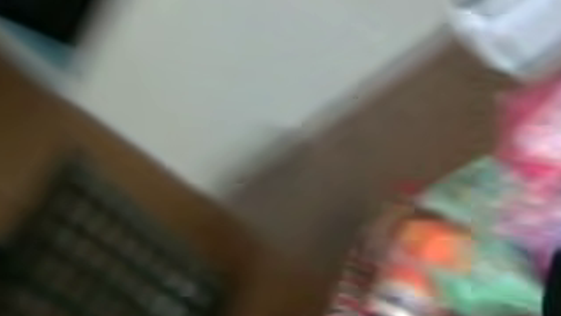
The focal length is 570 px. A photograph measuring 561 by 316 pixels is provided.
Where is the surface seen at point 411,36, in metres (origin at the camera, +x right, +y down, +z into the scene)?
(0.160, -0.150, 0.701)

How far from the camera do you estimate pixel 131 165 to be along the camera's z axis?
1.18m

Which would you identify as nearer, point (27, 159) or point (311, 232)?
point (311, 232)

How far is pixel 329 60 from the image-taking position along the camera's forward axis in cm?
77.9

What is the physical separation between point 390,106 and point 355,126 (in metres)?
0.06

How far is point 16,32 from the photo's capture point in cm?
106.0

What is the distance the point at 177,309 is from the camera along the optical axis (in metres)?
0.67

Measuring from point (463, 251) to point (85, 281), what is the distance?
1.368ft

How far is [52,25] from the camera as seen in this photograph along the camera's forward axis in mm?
1015

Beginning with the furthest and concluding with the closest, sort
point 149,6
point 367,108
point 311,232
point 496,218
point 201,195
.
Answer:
point 201,195 > point 149,6 > point 367,108 > point 311,232 > point 496,218

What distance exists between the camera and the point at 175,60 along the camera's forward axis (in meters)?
0.89

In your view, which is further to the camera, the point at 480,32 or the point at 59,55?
the point at 59,55

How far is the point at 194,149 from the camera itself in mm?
1062

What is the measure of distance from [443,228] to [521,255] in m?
0.09

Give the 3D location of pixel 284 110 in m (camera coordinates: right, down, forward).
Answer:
(0.006, -0.075, 0.889)

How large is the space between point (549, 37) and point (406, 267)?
0.21 m

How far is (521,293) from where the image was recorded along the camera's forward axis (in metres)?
0.32

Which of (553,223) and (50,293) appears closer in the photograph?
(553,223)

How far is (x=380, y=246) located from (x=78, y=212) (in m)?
0.33

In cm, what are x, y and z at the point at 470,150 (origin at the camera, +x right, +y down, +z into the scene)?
(15.8, -0.7, 49.1)

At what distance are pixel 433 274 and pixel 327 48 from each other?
0.44 m

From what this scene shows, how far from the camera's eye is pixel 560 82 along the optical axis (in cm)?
34.5

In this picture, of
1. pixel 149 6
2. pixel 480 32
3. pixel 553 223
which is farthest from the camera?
pixel 149 6
